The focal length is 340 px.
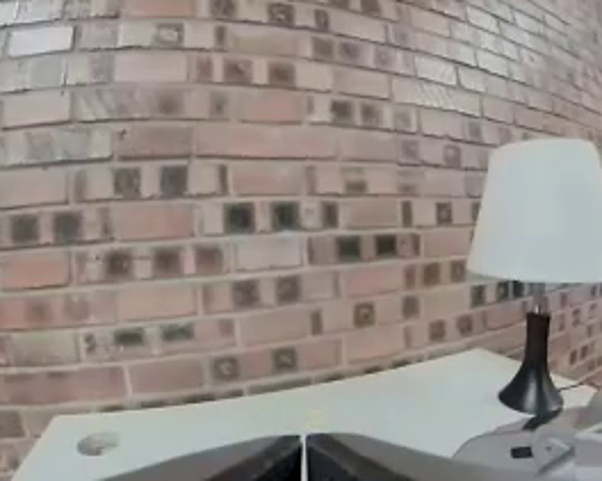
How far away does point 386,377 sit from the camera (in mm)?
568

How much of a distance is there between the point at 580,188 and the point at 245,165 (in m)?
0.454

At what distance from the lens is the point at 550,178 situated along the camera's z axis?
0.361 m

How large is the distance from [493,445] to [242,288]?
41.1cm

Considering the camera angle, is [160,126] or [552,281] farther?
[160,126]

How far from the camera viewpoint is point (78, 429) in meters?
0.371

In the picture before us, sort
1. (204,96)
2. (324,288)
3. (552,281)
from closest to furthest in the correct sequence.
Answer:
(552,281), (204,96), (324,288)

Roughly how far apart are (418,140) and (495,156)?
22.6cm

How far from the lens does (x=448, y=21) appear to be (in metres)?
0.667

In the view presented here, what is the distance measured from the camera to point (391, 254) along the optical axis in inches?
23.97

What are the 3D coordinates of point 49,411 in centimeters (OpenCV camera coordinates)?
(-38.1, 25.6, 40.8)

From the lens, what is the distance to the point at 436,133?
64.7cm

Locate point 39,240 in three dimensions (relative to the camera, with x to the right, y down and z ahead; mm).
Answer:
(-371, -5, 416)

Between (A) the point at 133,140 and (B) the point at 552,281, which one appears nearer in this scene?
(B) the point at 552,281

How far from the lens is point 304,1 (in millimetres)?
555

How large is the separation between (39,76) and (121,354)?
44.0 cm

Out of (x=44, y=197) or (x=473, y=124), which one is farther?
(x=473, y=124)

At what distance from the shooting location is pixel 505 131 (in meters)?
0.716

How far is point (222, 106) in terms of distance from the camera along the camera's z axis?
509 millimetres

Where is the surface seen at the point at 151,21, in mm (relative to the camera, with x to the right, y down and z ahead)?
(-230, -350, 469)

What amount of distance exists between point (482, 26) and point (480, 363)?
75.6cm

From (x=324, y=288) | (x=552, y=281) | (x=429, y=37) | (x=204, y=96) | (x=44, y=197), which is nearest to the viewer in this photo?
(x=552, y=281)

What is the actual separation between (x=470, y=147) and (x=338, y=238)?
0.366 meters
